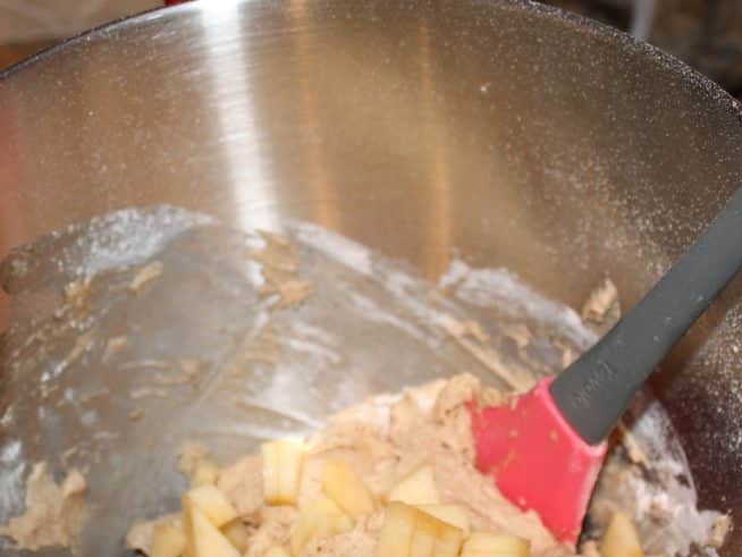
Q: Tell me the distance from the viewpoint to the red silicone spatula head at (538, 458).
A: 0.476 m
